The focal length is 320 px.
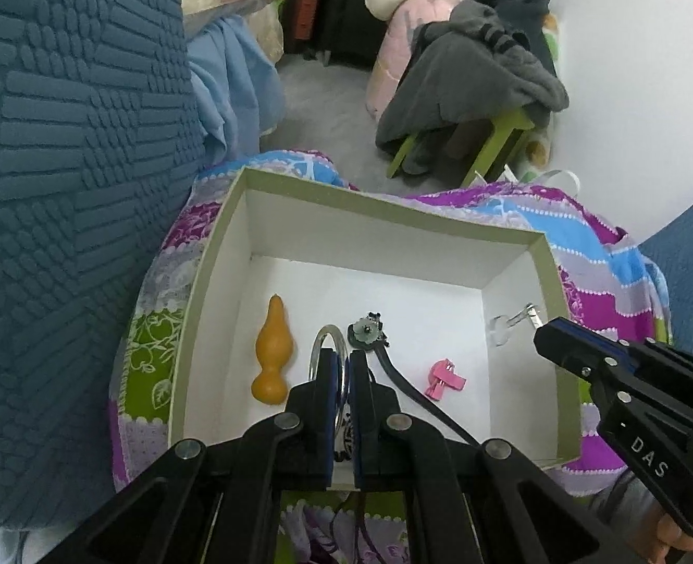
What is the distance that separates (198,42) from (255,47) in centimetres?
14.5

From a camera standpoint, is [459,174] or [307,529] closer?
[307,529]

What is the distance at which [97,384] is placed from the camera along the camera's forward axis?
6.05 inches

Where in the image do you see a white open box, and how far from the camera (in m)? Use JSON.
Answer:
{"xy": [390, 232], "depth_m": 0.235}

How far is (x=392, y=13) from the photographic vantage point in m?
0.845

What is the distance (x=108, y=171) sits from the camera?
149mm

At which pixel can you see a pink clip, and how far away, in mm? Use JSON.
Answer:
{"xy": [445, 381], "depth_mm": 261}

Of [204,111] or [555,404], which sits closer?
[555,404]

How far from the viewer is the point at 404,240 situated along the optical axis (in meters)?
0.244

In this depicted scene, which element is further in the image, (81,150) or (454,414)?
(454,414)

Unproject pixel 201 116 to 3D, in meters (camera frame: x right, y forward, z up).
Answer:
(-0.143, 0.264, 0.163)

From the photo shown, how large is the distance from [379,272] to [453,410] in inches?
5.72

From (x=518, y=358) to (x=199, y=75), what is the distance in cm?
40.8

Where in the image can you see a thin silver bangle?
[325,335]

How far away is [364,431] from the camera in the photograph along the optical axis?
3.11 inches

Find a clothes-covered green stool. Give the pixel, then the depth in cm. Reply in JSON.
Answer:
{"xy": [479, 80], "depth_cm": 57.3}

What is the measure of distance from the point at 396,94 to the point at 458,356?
80.0cm

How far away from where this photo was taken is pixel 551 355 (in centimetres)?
14.0

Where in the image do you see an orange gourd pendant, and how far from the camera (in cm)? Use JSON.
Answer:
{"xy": [273, 349], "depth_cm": 23.3}

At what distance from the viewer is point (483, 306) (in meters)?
0.311

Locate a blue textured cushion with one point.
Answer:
(36, 184)

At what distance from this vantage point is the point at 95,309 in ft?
0.512

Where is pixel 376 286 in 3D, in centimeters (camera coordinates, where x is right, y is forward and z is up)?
(2.8, 29.8, -0.4)
